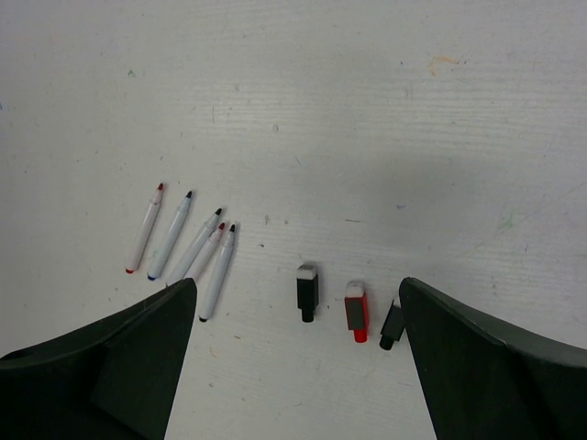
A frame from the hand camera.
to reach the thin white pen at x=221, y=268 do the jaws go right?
no
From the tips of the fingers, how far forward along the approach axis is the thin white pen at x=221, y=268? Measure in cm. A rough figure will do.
7 cm
